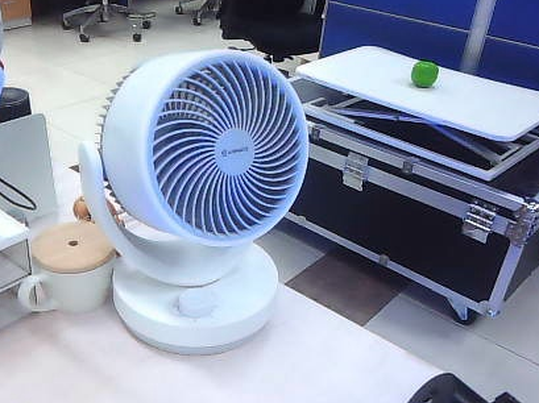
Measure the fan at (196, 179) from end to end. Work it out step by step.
Real span ~ 32.8 cm
Edges: (185, 53), (211, 352)
Span in the image = sqrt((211 - 185)**2 + (352 - 53)**2) = 300 px
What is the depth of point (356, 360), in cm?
69.7
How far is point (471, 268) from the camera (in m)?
1.742
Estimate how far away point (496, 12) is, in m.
1.947
